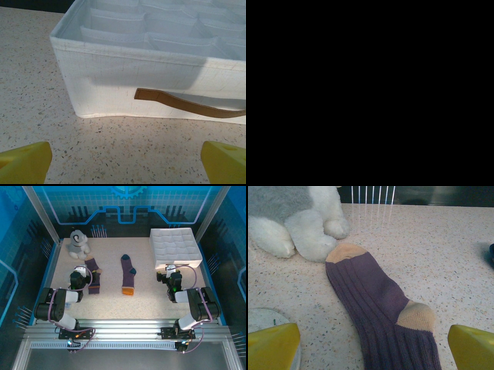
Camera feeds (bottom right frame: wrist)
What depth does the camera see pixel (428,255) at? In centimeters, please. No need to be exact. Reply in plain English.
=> Pixel (428,255) sits 28 centimeters from the camera.
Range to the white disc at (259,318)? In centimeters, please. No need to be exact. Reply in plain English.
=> The white disc at (259,318) is at a depth of 17 centimeters.
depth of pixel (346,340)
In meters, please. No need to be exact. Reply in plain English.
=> In this image, the depth of pixel (346,340) is roughly 0.17 meters.
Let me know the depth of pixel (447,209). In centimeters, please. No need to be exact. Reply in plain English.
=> Seen from the camera, pixel (447,209) lies at a depth of 42 centimeters.
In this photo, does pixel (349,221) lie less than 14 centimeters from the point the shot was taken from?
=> no
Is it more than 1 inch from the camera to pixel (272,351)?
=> yes
